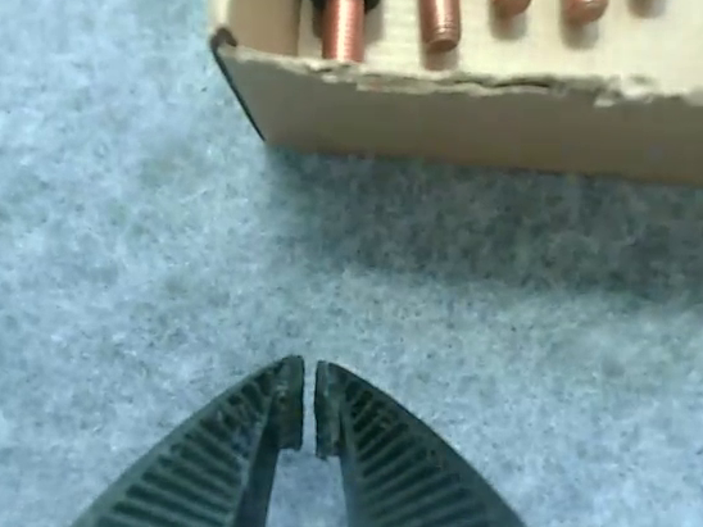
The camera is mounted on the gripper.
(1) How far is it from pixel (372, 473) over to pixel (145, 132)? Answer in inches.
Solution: 4 inches
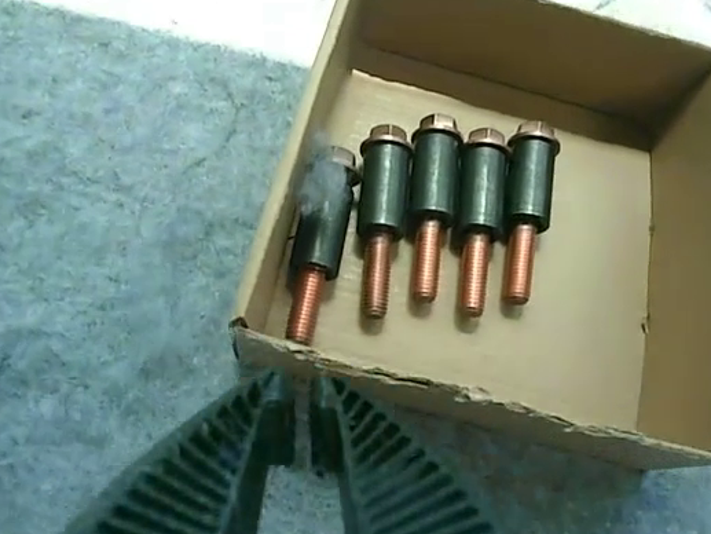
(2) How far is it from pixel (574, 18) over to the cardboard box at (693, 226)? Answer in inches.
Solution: 4 inches
